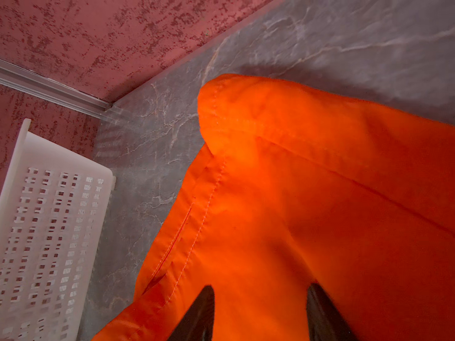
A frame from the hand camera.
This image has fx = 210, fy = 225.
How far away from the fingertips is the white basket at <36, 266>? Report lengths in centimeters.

31.3 cm.

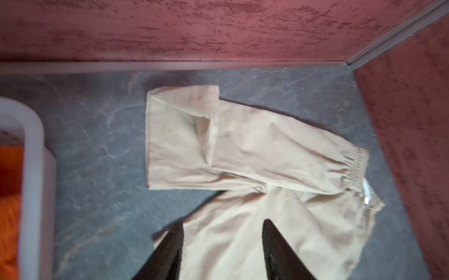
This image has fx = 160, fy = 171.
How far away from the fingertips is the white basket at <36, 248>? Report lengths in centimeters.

17.8 cm.

